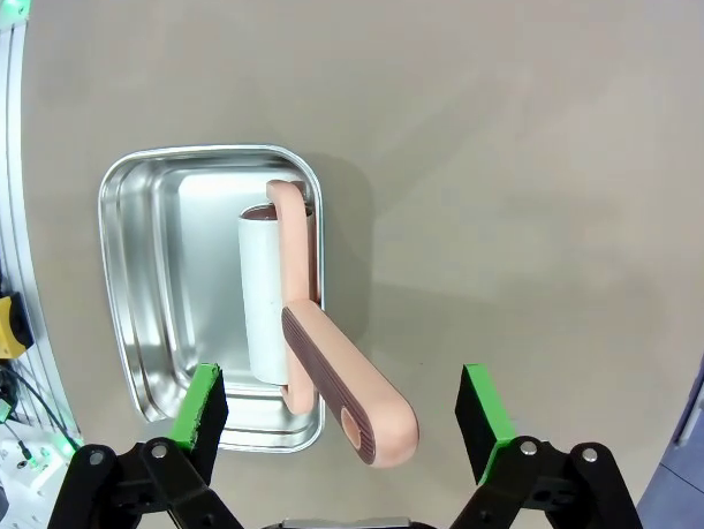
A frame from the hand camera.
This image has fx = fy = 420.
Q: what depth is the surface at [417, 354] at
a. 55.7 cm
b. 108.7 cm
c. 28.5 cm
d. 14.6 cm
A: c
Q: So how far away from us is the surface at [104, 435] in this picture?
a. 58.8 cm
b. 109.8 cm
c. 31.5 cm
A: c
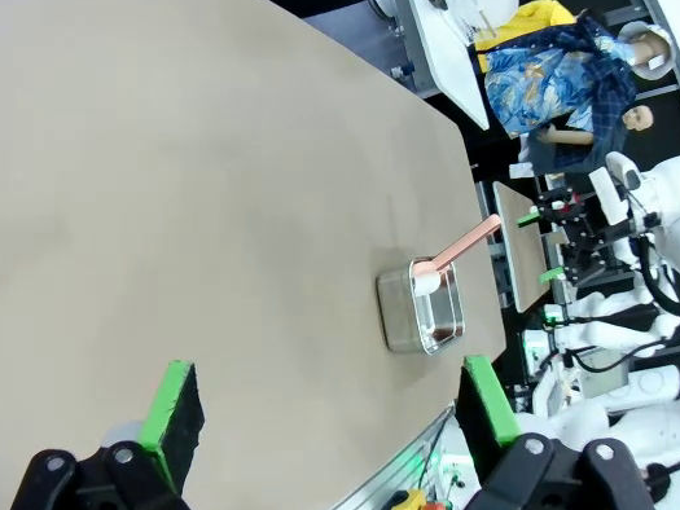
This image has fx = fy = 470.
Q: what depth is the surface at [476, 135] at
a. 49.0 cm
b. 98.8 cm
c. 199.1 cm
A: c
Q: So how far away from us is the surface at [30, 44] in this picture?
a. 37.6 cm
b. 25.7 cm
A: b
